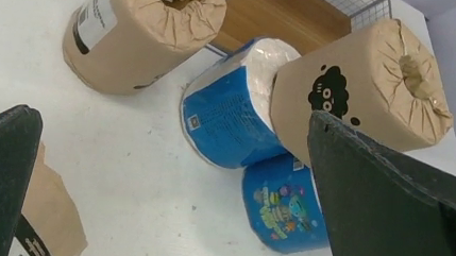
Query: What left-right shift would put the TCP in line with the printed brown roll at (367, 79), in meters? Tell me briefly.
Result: It comes to 0.135 meters to the right.
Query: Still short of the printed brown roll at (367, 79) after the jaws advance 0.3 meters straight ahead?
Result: No
